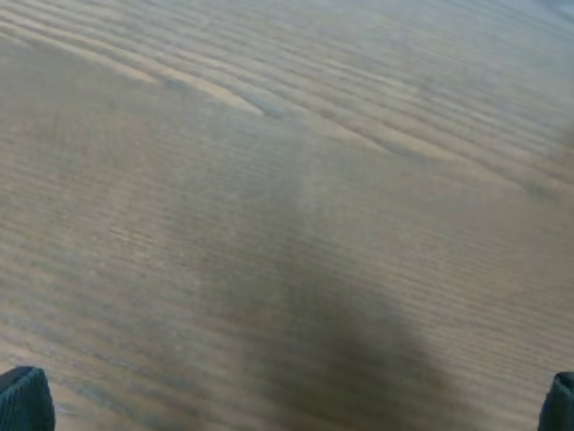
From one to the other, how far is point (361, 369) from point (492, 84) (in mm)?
242

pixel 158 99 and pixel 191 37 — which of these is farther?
pixel 191 37

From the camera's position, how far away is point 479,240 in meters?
0.28

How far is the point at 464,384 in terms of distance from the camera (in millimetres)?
230

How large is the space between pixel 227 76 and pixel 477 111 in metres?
0.16

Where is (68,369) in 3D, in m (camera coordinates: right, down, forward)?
(-0.081, 0.057, 0.200)

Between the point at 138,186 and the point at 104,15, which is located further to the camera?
the point at 104,15

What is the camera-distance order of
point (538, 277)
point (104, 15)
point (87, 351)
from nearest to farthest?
point (87, 351), point (538, 277), point (104, 15)

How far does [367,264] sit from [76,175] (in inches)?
5.68

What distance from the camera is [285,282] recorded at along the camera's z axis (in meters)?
0.24

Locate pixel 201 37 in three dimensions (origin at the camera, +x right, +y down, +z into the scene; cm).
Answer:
(-5.4, -11.2, 33.5)

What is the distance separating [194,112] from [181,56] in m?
0.05

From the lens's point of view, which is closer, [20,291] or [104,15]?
[20,291]

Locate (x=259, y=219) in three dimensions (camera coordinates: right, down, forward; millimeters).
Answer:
(-13, 2, 259)

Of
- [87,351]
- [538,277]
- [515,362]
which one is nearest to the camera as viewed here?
[87,351]

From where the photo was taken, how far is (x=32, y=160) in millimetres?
252

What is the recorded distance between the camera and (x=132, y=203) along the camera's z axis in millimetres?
250

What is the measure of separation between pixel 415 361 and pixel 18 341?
0.16 metres

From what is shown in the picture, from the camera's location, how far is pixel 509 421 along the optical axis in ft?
0.73

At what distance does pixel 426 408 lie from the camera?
0.721 ft

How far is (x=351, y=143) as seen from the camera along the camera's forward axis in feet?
1.00

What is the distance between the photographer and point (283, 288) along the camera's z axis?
0.785ft

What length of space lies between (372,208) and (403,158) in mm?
46
